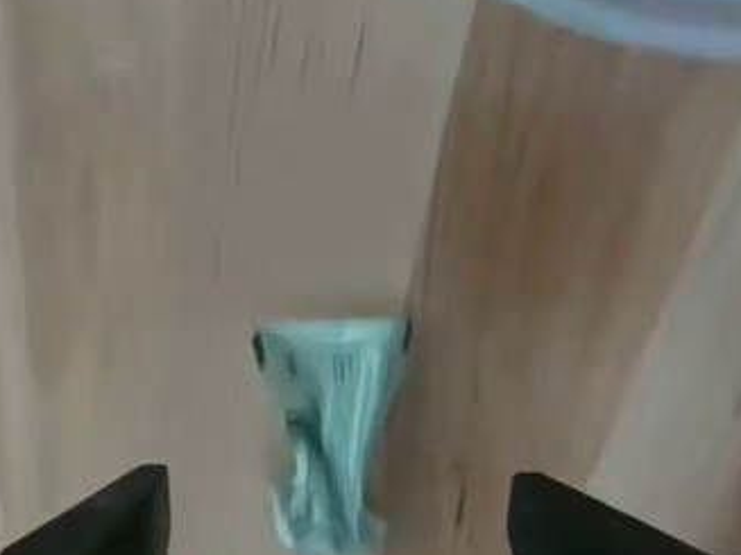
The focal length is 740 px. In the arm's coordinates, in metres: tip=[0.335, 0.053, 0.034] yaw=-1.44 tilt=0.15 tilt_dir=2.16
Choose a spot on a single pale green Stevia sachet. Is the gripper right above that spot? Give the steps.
Single pale green Stevia sachet: at (325, 429)
Where the gripper would land: (363, 405)
Gap right in the image ≈ -0.008 m
Gap up in the image ≈ -0.006 m
Image right, in the arm's axes = (cos(yaw), sin(yaw)) = (cos(-1.44), sin(-1.44)) = (0.130, -0.991)
Image up, in the arm's axes = (-sin(yaw), cos(yaw)) = (0.991, 0.130)
Move = gap right · image right + gap up · image up = -0.008 · (0.130, -0.991) + (-0.006) · (0.991, 0.130) = (-0.007, 0.007) m
Goal = tip + move = (0.335, 0.053) + (-0.007, 0.007) = (0.328, 0.060) m
Distance to move = √((-0.007)² + 0.007²) = 0.010 m
Lined up (within 0.02 m)? 0.010 < 0.02, so yes
